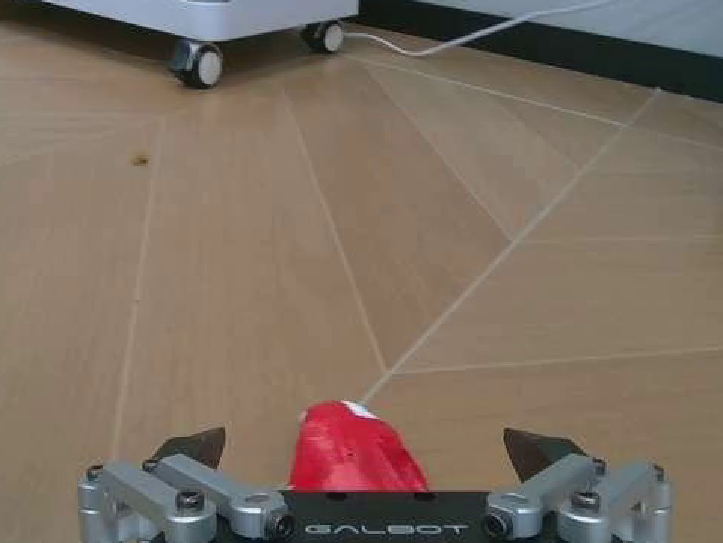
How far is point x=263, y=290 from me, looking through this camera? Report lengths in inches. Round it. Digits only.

15

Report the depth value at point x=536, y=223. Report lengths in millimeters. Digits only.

511

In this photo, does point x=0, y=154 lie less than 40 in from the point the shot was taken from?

Yes.

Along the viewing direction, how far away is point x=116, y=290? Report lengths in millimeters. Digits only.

372

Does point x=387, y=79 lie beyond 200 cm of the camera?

No.

